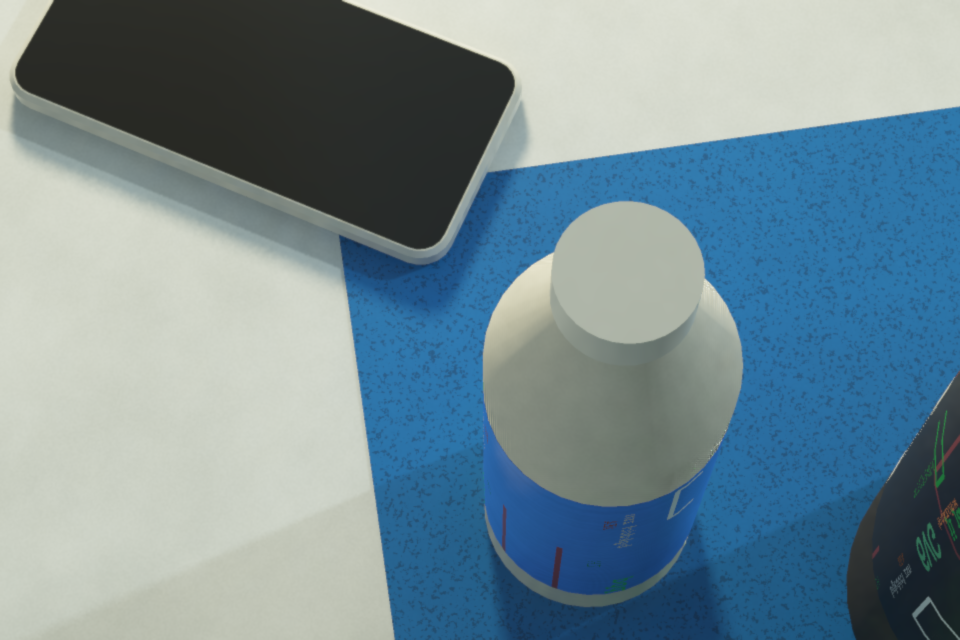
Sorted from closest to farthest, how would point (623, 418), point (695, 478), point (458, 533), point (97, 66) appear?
point (623, 418), point (695, 478), point (458, 533), point (97, 66)

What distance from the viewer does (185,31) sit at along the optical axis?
60.0 centimetres

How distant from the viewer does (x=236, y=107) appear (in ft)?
1.941

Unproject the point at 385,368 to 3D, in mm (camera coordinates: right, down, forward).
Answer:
(-27, 14, 572)

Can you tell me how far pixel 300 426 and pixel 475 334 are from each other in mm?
56

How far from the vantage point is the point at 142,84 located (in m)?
0.594

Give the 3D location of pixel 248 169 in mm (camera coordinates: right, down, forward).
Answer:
(-67, -43, 585)

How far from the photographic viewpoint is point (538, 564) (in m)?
0.519

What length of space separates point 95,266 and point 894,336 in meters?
0.229

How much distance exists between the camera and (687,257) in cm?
39.7

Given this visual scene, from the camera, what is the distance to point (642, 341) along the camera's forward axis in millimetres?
391

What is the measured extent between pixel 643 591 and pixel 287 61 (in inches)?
7.36

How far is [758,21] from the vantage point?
61.1 cm

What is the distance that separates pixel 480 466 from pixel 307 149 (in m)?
0.106

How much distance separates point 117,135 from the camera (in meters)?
0.590

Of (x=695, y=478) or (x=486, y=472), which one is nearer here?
(x=695, y=478)

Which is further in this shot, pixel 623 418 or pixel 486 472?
pixel 486 472

